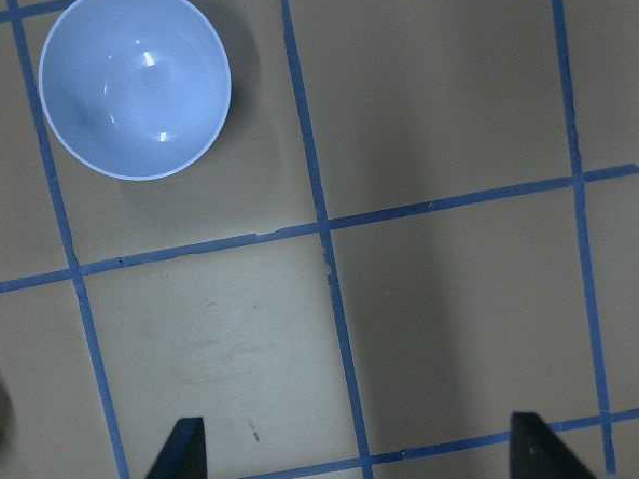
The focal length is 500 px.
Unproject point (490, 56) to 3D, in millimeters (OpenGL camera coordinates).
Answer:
(156, 167, -459)

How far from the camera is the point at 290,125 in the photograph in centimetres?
46.5

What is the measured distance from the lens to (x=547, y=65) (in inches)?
18.11

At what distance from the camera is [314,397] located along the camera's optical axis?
491 millimetres

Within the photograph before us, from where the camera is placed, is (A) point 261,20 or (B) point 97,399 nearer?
(A) point 261,20

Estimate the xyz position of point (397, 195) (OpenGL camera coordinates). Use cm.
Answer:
(7.3, 4.2, -47.2)

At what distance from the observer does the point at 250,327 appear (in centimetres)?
48.4

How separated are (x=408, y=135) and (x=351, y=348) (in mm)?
211

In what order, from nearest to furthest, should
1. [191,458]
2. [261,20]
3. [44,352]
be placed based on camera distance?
[191,458]
[261,20]
[44,352]

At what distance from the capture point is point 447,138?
467 millimetres

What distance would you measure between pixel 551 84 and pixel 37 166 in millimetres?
484

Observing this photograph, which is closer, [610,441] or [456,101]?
[456,101]

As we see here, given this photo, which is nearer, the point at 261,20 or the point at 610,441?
the point at 261,20

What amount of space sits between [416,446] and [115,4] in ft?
1.580

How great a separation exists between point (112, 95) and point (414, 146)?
0.277 m

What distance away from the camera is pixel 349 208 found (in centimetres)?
47.3

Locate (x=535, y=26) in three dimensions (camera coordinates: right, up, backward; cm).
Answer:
(19.5, 19.3, -45.7)

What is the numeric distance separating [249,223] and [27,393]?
0.280 m

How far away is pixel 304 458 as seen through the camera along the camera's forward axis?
1.631 ft

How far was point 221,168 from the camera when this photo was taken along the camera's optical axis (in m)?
0.469

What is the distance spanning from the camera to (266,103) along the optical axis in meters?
0.463

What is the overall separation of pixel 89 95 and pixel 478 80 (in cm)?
34.6

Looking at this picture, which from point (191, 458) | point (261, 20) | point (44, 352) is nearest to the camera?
point (191, 458)
